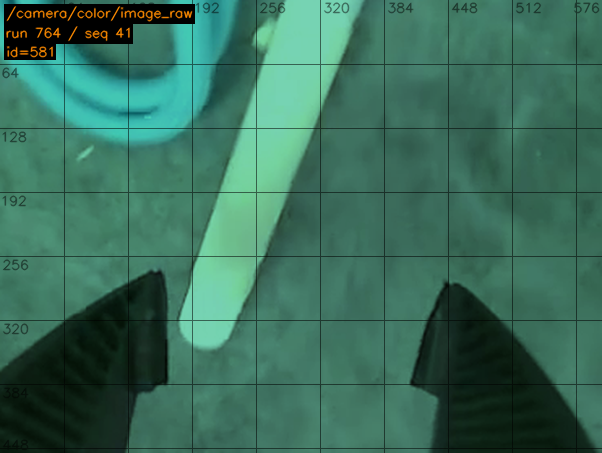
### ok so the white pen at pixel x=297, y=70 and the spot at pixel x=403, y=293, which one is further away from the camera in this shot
The spot at pixel x=403, y=293.

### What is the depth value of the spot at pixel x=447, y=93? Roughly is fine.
13 centimeters.

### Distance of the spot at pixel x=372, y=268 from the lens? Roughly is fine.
15 centimeters.

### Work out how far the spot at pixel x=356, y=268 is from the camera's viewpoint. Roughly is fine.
15 centimeters.

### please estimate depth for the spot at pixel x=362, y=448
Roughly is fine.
18 centimeters.

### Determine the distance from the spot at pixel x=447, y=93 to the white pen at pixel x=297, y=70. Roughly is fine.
3 centimeters.

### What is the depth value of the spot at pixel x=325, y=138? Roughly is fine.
14 centimeters.

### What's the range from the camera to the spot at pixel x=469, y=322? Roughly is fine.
12 centimeters.

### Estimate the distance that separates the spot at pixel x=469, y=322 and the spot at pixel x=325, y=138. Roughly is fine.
4 centimeters.

